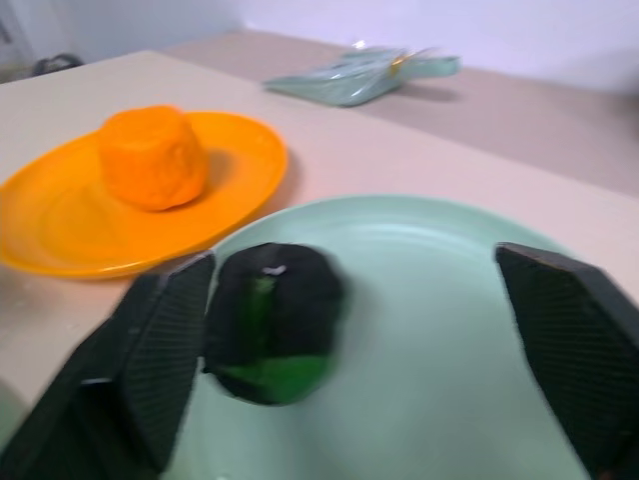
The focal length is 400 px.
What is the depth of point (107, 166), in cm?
23.5
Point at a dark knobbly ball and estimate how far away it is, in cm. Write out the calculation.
Pixel: (276, 321)
Edges: (254, 402), (290, 244)
Size in the image = √((290 - 254)² + (402 - 244)²) = 162 px
Physical size ≈ 6.1 cm
Depth = focal length × physical size / size in the image = 400 × 6.1 / 162 = 15.1 cm
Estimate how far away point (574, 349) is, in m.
0.071
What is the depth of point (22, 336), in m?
0.185
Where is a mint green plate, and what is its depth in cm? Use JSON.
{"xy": [439, 291], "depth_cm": 17.8}
